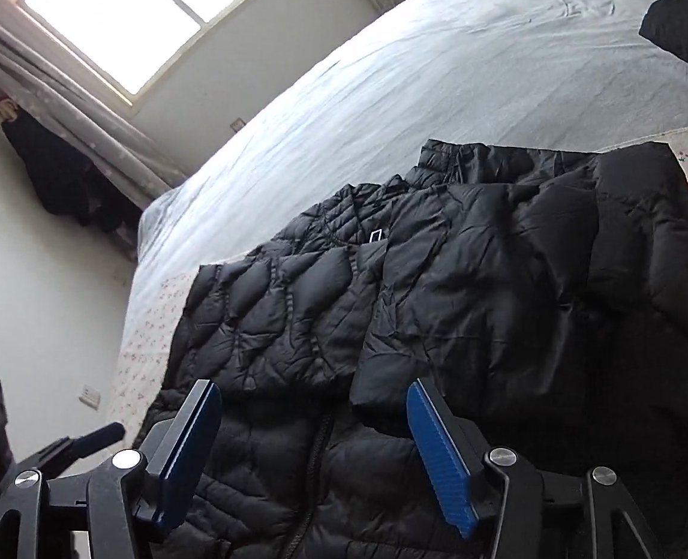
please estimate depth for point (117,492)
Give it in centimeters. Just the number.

5.8

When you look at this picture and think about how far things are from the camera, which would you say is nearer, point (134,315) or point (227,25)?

point (134,315)

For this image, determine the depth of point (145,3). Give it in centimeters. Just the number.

161.9

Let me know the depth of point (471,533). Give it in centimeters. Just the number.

6.2

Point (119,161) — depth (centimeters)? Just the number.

169.1

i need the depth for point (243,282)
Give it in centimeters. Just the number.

39.8

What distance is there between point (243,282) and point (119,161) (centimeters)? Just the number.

182.8

